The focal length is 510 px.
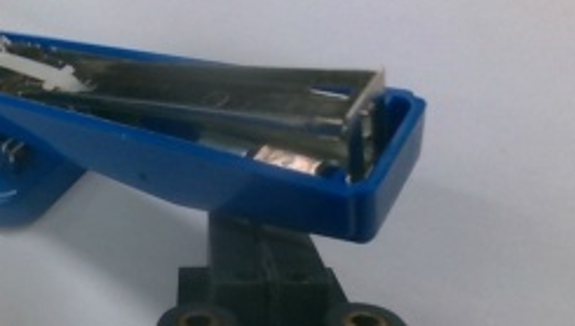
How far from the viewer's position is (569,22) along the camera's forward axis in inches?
8.24

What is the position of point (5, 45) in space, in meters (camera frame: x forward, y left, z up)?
(0.112, 0.066, 0.028)

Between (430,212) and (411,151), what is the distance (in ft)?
0.221

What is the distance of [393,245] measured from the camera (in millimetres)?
135

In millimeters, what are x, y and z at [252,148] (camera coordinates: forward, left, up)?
(79, 6, 2)

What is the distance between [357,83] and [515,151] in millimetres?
101

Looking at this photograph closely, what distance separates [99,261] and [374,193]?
0.262 feet

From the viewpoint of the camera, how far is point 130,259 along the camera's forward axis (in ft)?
0.402

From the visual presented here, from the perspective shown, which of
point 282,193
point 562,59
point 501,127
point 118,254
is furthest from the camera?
point 562,59

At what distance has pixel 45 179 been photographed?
12.5 cm

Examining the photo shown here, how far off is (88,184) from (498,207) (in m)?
0.112

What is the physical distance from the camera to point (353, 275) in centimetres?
12.8

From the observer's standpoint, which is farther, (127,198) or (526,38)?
(526,38)

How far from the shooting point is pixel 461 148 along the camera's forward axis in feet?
0.526

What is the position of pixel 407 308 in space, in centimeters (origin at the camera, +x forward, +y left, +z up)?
(12.3, -2.8, -3.4)

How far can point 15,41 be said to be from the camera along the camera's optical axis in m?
0.114

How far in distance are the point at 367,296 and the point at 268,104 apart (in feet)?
0.213

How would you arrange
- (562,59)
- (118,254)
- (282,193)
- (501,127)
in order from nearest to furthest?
(282,193) → (118,254) → (501,127) → (562,59)

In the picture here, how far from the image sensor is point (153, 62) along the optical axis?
0.090 m

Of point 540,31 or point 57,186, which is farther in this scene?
point 540,31

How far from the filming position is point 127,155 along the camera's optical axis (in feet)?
0.271

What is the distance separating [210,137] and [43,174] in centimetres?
6.7

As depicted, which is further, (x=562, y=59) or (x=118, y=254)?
(x=562, y=59)
